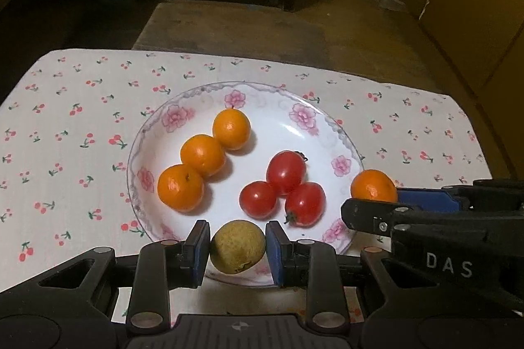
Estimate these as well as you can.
**To land on the white floral plate at (285, 122), should the small tan fruit at (239, 243) move up or down on screen?**
Up.

**Suppose the cherry-print cloth at (41, 191) doesn't move. Would the small tan fruit at (239, 243) have to travel farther from the camera or closer to the camera to reach it?**
Farther.

**Moving the cherry-print cloth at (41, 191) horizontally to reach the small tan fruit at (239, 243): right or left?**
Right.

**Toward which side of the frame must the white floral plate at (285, 122) be moved to get to the cherry-print cloth at (41, 191)? Say left or right.**
Left.

